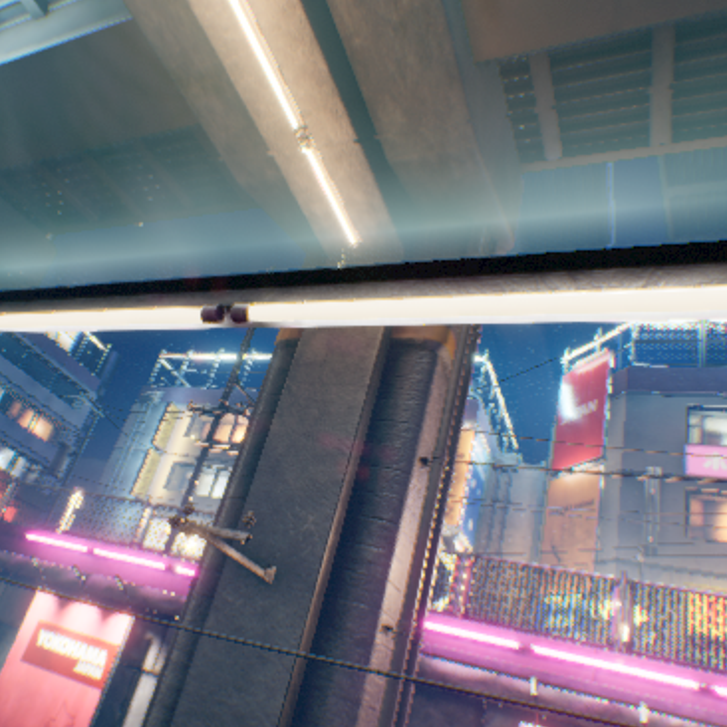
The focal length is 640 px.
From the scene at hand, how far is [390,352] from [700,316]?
27.7 feet

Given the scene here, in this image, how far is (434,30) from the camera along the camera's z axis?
8.63 m

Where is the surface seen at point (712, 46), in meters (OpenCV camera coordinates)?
(5.31, -4.90, 10.84)

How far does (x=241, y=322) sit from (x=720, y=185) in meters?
33.2

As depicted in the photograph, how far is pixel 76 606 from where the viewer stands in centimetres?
1192

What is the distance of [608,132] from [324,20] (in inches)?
252

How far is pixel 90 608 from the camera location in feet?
38.7

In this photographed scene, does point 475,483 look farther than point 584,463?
Yes

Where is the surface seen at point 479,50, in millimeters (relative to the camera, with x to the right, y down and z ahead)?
(1594, -4497, 9650)

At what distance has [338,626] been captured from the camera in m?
8.46

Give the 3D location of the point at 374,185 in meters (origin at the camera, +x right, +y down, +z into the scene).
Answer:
(0.10, -2.79, 10.26)

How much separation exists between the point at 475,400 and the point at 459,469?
343cm

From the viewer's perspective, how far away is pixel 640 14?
8862mm

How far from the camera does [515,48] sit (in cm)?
953

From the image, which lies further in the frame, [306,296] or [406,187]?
[406,187]

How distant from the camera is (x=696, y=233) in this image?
34.0 metres

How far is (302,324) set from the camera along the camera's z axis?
299 centimetres

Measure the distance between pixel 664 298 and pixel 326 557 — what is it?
7381mm

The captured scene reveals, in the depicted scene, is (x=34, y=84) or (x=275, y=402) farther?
(x=34, y=84)

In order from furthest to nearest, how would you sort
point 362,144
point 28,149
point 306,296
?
point 28,149
point 362,144
point 306,296

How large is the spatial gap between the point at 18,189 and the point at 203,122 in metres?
9.61

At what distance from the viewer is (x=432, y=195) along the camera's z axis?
37.6ft

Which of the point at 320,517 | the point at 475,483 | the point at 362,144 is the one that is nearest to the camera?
the point at 320,517
